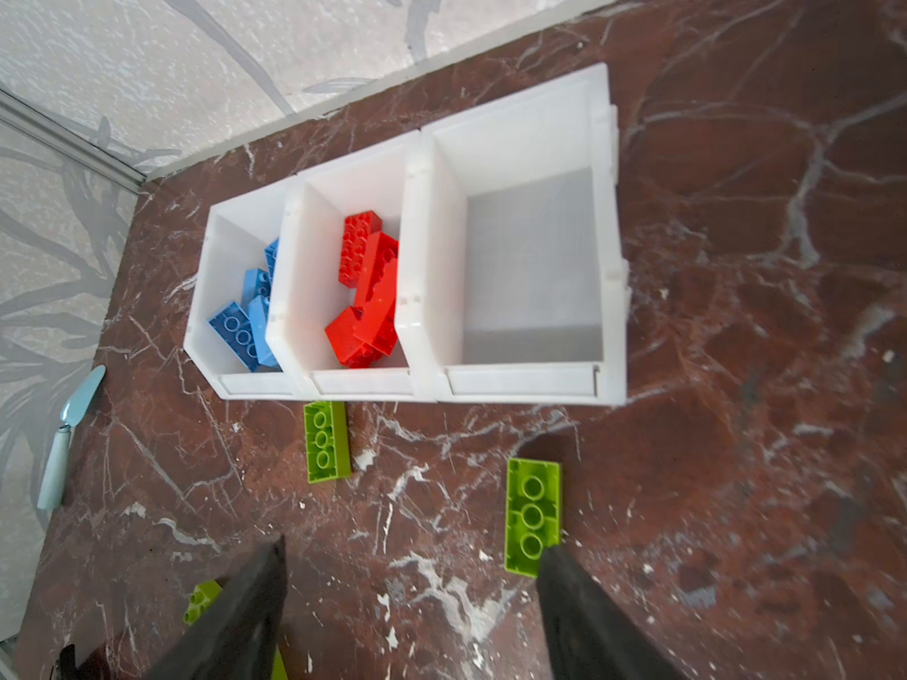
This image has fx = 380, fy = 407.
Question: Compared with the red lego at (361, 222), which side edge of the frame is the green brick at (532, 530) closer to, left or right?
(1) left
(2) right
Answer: (2) right

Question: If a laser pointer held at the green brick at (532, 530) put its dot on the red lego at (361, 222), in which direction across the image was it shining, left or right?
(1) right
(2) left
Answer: (2) left

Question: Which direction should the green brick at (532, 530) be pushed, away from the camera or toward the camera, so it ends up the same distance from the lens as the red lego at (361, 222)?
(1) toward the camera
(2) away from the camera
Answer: (2) away from the camera

